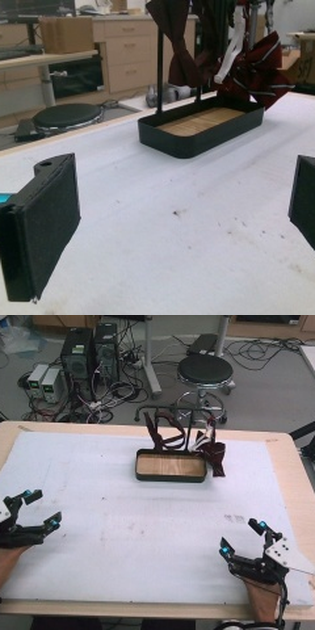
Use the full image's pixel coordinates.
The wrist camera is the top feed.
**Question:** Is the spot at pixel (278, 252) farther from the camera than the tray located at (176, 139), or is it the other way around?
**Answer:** The farther one is the tray located at (176, 139).

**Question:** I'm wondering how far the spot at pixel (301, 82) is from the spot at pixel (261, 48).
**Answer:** They're about 193.5 centimeters apart.

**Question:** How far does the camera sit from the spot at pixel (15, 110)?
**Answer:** Its depth is about 182.8 centimeters.

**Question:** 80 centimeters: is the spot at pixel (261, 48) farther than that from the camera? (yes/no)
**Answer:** no

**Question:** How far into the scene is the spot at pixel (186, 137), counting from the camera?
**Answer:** I'd estimate 34.4 centimeters.

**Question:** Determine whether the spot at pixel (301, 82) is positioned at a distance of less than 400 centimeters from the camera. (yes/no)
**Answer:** yes

